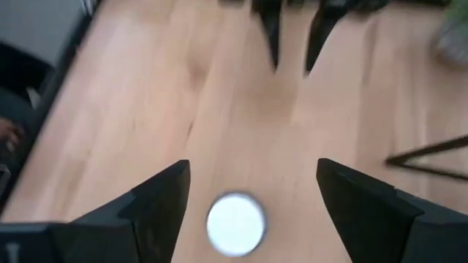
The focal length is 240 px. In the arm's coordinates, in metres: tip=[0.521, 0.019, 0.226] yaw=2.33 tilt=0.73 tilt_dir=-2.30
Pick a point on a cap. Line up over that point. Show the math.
Cap: at (235, 223)
Going straight down, the gripper lands at: (253, 206)
Gap right in the picture ≈ -0.016 m
Gap up in the picture ≈ -0.021 m
Picture right, in the arm's axes = (cos(yaw), sin(yaw)) = (cos(2.33), sin(2.33)) = (-0.688, 0.725)
Picture up, in the arm's axes = (-sin(yaw), cos(yaw)) = (-0.725, -0.688)
Move = gap right · picture right + gap up · picture up = -0.016 · (-0.688, 0.725) + (-0.021) · (-0.725, -0.688) = (0.026, 0.003) m
Target = tip + move = (0.521, 0.019) + (0.026, 0.003) = (0.547, 0.022) m
Distance to move = √(0.026² + 0.003²) = 0.026 m
Lined up before moving (within 0.02 m)? 0.026 ≥ 0.02, so no
